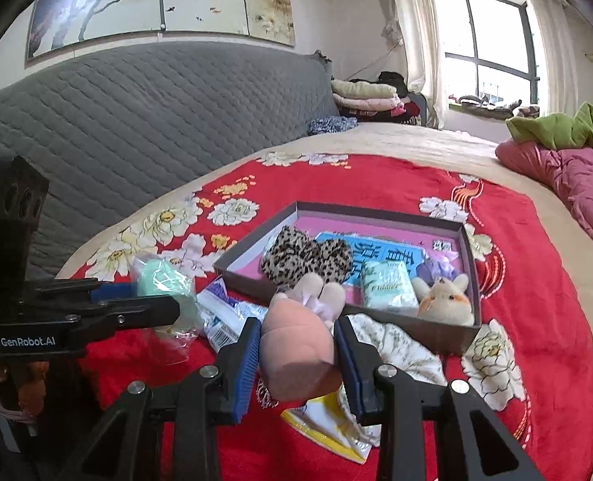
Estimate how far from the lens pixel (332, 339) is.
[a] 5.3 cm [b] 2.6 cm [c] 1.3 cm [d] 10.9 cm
d
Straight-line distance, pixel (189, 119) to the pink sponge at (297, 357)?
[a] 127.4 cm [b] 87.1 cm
b
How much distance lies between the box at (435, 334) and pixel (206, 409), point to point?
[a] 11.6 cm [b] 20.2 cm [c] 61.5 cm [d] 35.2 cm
b
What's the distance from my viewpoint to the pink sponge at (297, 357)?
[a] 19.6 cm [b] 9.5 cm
b
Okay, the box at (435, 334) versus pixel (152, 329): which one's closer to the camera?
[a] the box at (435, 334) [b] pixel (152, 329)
b
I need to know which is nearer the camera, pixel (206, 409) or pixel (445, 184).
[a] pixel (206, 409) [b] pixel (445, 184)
a
